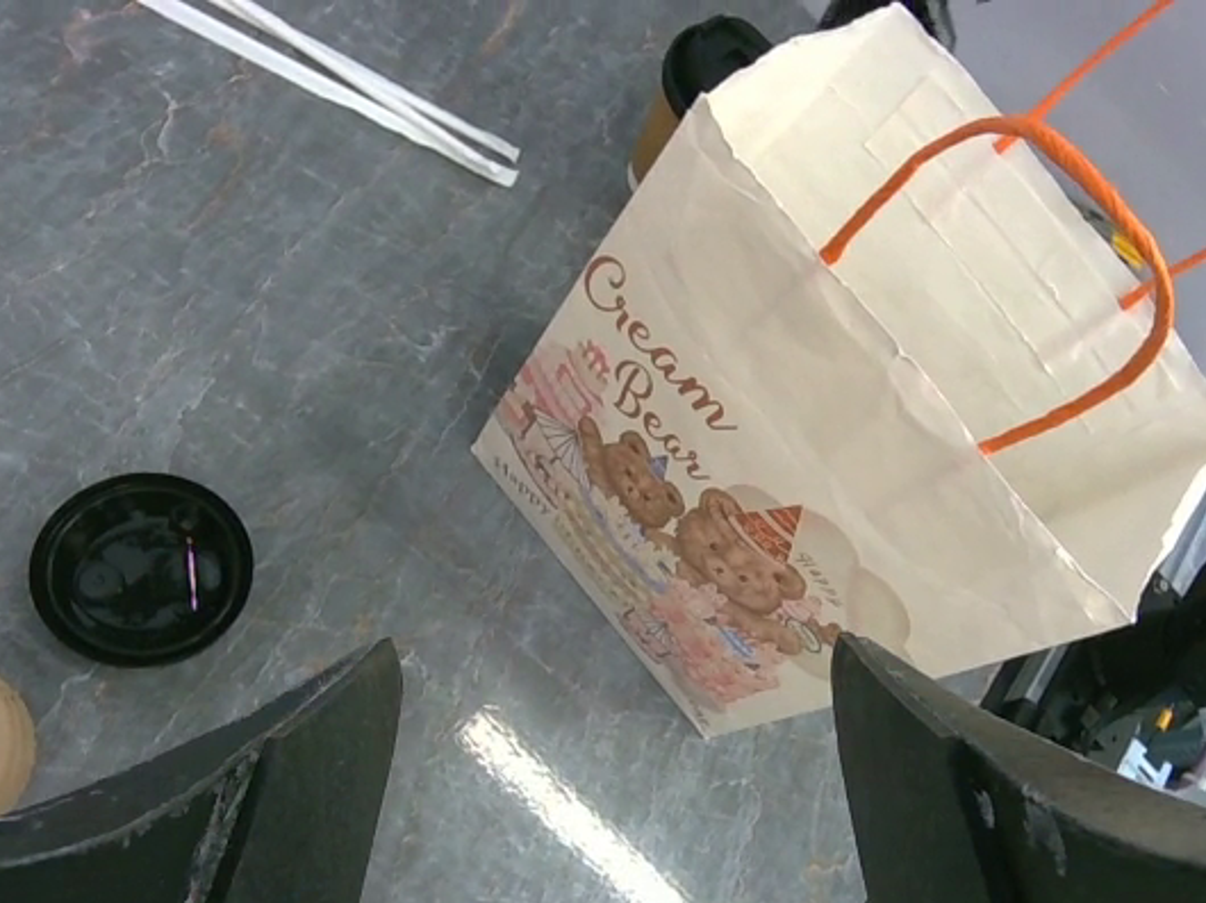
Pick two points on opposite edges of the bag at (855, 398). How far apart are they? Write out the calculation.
Actual span ≈ 20.2 cm
Endpoints: (660, 158), (1055, 643)
Span in the image = √((1055 − 660)² + (643 − 158)²) = 625 px
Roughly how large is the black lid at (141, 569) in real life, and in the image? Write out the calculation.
Actual span ≈ 8.8 cm
Endpoints: (141, 474), (141, 665)
Span in the image = 665 − 474 = 191 px
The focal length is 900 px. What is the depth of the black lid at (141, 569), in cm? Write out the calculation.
Distance = focal length × actual span / span in the image = 900 × 8.8 / 191 = 41.5 cm
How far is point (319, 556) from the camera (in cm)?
44.9
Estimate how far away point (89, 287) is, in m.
0.44
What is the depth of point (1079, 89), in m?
0.69
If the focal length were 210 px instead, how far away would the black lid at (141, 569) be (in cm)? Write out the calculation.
Distance = focal length × actual span / span in the image = 210 × 8.8 / 191 = 9.7 cm
